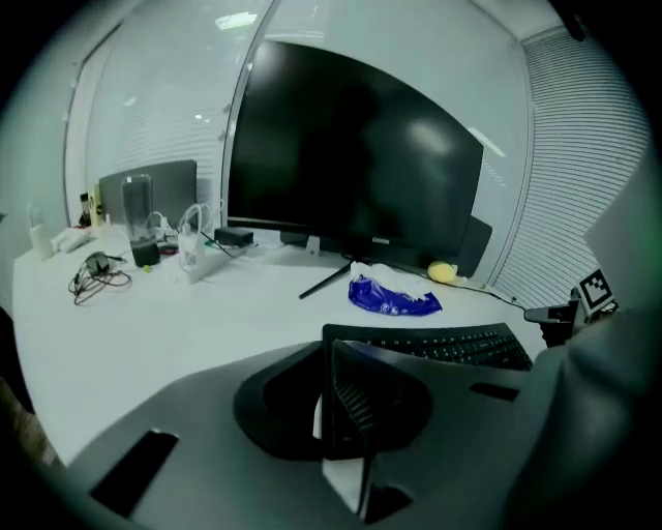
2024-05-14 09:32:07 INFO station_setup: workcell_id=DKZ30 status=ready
how far is it the spot at pixel (333, 319) to the keyboard seen at (445, 344)
(in inches)
6.9 inches
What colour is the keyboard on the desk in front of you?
The keyboard is black.
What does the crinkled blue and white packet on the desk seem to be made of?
Thin plastic
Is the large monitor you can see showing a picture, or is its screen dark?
The monitor's screen is dark, with no picture showing.
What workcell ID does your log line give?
The workcell ID is DKZ30.
Identify the one closer to the camera: the spot at pixel (322, 261) or the keyboard seen at (445, 344).
the keyboard seen at (445, 344)
